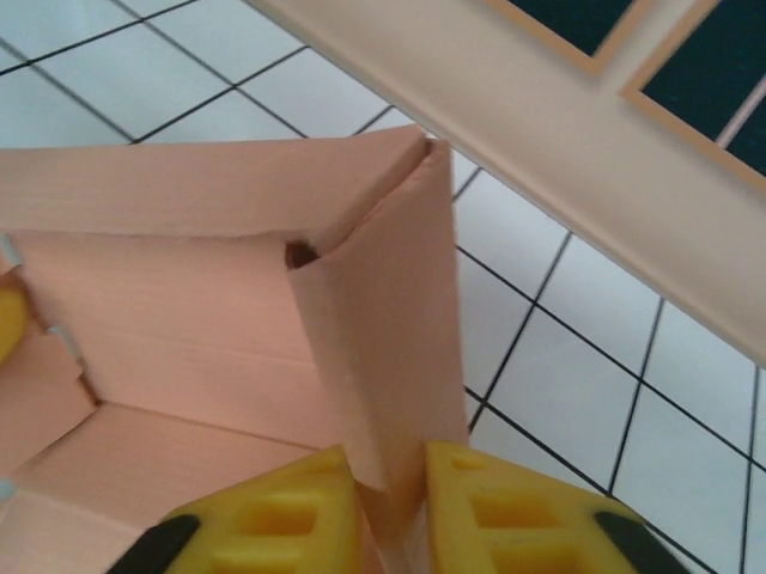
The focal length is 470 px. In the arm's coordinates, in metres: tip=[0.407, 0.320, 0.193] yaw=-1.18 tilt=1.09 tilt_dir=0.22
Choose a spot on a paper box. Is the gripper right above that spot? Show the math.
Paper box: pixel (254, 293)
Where the gripper would land: (393, 466)
Gap right in the image ≈ -0.033 m
Gap up in the image ≈ 0.052 m
Image right, in the arm's axes = (cos(yaw), sin(yaw)) = (cos(-1.18), sin(-1.18)) = (0.381, -0.925)
Image up, in the arm's axes = (-sin(yaw), cos(yaw)) = (0.925, 0.381)
Move = gap right × image right + gap up × image up = -0.033 × (0.381, -0.925) + 0.052 × (0.925, 0.381) = (0.036, 0.050) m
New position = tip + move = (0.407, 0.320) + (0.036, 0.050) = (0.443, 0.370) m
Distance to move = √(0.036² + 0.050²) = 0.062 m
Lined up (within 0.02 m)? 0.062 ≥ 0.02, so no
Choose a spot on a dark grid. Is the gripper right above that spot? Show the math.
Dark grid: pixel (139, 20)
Where the gripper would land: (393, 466)
Gap right in the image ≈ -0.166 m
Gap up in the image ≈ 0.386 m
Image right, in the arm's axes = (cos(yaw), sin(yaw)) = (cos(-1.18), sin(-1.18)) = (0.381, -0.925)
Image up, in the arm's axes = (-sin(yaw), cos(yaw)) = (0.925, 0.381)
Move = gap right × image right + gap up × image up = -0.166 × (0.381, -0.925) + 0.386 × (0.925, 0.381) = (0.294, 0.301) m
New position = tip + move = (0.407, 0.320) + (0.294, 0.301) = (0.701, 0.621) m
Distance to move = √(0.294² + 0.301²) = 0.421 m
Lined up (within 0.02 m)? 0.421 ≥ 0.02, so no
